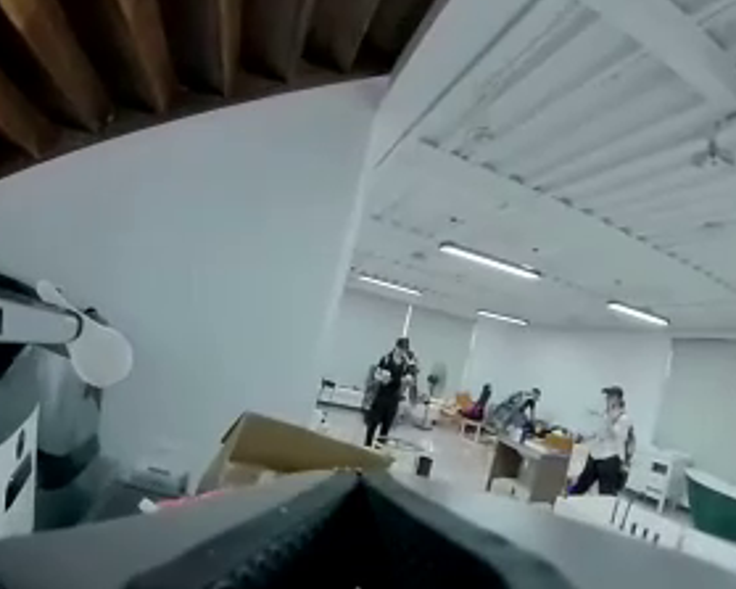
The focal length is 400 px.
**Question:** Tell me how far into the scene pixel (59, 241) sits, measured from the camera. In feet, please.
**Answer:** 4.5ft

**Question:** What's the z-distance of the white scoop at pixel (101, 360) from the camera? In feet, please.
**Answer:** 0.9ft

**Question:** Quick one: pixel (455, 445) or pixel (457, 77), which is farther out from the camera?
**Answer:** pixel (455, 445)

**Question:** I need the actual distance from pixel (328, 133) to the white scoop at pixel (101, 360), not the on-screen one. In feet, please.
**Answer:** 5.5ft

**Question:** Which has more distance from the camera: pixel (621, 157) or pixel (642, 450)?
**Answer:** pixel (642, 450)

